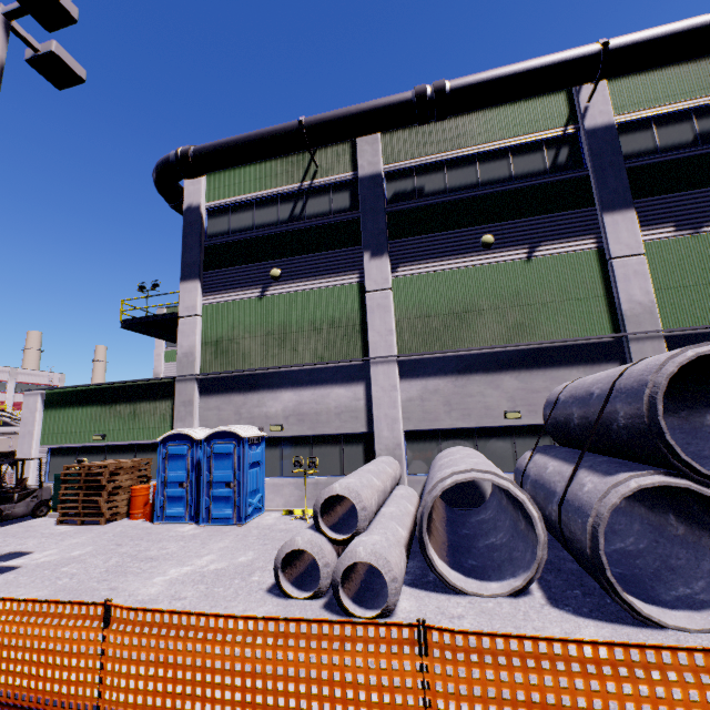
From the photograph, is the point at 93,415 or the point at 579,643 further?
the point at 93,415

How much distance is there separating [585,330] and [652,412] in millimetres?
7131

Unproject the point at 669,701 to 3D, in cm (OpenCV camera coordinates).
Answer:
(210, 231, 237)

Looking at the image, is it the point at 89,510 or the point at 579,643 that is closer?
the point at 579,643

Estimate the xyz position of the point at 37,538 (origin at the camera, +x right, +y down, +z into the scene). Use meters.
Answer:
(-9.44, 5.45, 10.55)

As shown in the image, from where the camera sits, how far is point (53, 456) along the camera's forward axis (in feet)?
51.0

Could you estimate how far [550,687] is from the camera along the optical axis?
8.30ft

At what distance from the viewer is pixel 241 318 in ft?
47.1

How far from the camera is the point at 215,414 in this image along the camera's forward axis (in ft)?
45.5

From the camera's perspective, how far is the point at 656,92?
12.1 metres

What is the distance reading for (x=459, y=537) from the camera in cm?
835

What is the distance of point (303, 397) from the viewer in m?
13.2

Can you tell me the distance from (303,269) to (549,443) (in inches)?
419

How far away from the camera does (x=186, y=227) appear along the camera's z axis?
1557 centimetres

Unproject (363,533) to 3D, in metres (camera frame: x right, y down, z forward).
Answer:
(0.15, 3.16, 6.29)

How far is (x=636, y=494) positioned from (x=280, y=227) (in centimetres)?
1411

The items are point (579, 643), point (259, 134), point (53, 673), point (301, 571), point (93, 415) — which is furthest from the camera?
point (93, 415)

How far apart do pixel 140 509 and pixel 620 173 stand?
19.8 meters

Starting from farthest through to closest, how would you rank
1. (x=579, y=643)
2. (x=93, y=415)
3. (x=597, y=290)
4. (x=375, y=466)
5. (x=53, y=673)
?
1. (x=93, y=415)
2. (x=597, y=290)
3. (x=375, y=466)
4. (x=53, y=673)
5. (x=579, y=643)

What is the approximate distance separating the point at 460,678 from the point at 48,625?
3962mm

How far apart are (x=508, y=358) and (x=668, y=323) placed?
4.69 meters

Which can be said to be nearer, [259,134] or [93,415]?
[259,134]

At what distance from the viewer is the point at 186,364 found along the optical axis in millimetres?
14344
